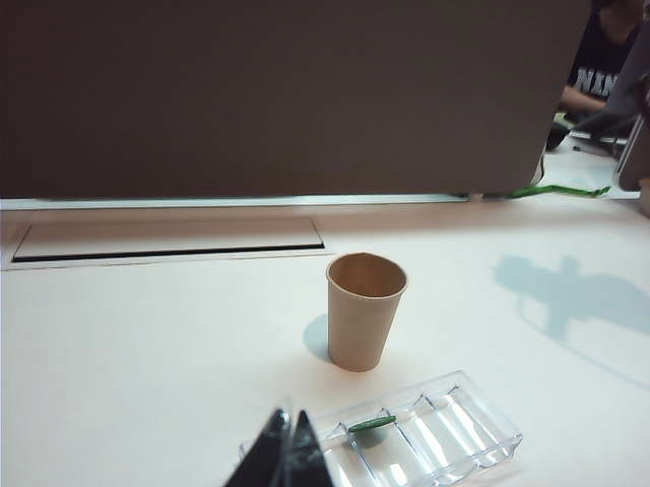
Which is closest to the camera between the cup at (x=366, y=308) and the spot at pixel (x=381, y=36)?
Of the two, the cup at (x=366, y=308) and the spot at pixel (x=381, y=36), the one nearest the camera is the cup at (x=366, y=308).
Is the spot at pixel (x=122, y=300) out past 0.36 meters from the camera? Answer yes or no.
yes
Is the tray at (x=426, y=436) or is the spot at pixel (x=347, y=177) the farther one from the camera?
For the tray at (x=426, y=436) versus the spot at pixel (x=347, y=177), the deeper object is the spot at pixel (x=347, y=177).
Check if the spot at pixel (x=13, y=114) is closer to camera than the spot at pixel (x=515, y=209). Answer yes or no.
yes
Can you measure the tray at (x=426, y=436) to the cup at (x=366, y=308) (metres)?
Between the tray at (x=426, y=436) and the cup at (x=366, y=308), the distance is 0.112 meters.
What's the camera depth reading for the spot at pixel (x=20, y=133) (metres)?
The spot at pixel (x=20, y=133) lies at roughly 0.566 meters from the camera.
The spot at pixel (x=246, y=117) is how far from the camera (metres)?
Along the camera's viewing axis, the spot at pixel (x=246, y=117) is 0.631 meters out.
